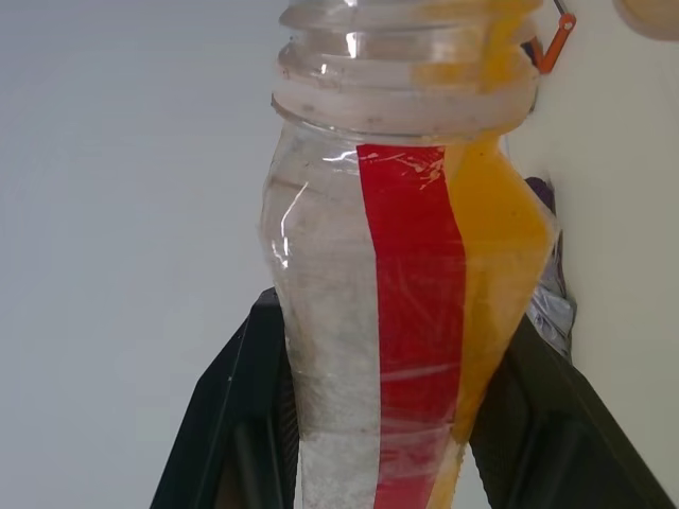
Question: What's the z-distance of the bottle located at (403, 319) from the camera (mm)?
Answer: 61 mm, roughly.

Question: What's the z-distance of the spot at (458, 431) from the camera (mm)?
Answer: 73 mm, roughly.

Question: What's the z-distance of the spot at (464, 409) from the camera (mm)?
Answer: 70 mm, roughly.

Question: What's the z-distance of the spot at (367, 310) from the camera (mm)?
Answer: 61 mm, roughly.

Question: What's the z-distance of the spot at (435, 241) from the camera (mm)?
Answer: 57 mm, roughly.

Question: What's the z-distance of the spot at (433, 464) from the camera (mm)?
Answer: 77 mm, roughly.

